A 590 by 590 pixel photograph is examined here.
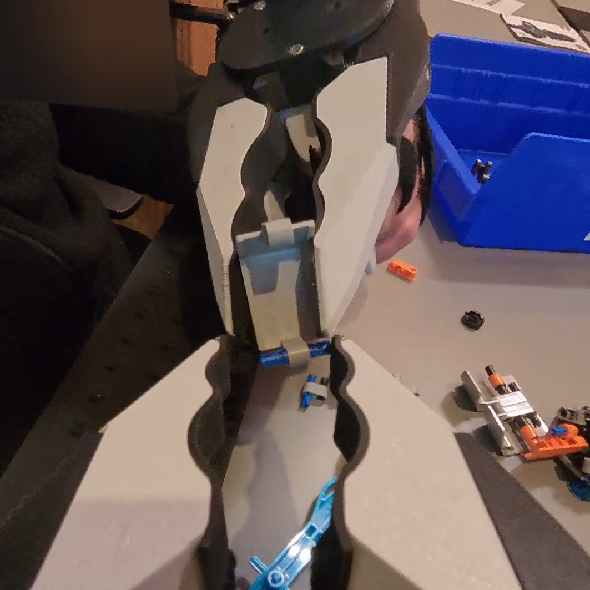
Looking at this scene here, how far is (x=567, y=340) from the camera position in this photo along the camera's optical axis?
1.155 ft

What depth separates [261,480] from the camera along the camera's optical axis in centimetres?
22.2

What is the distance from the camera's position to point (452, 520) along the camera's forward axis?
0.069 m

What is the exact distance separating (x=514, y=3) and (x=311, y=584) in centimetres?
155.3

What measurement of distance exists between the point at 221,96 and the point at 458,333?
0.231m

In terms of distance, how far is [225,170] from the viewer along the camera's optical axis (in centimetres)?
17.7

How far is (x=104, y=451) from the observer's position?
81mm

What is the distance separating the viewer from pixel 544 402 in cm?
30.0

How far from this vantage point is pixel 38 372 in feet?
0.746

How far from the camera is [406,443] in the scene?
0.284 feet

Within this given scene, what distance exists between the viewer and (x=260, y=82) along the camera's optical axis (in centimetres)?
19.8

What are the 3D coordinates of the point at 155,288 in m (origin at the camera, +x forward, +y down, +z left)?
(0.289, -0.001, 0.090)

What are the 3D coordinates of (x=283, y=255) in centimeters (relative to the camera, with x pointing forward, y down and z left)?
(14.7, -1.0, 0.4)

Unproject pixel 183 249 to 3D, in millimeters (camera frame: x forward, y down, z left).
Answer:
(325, -28, 79)
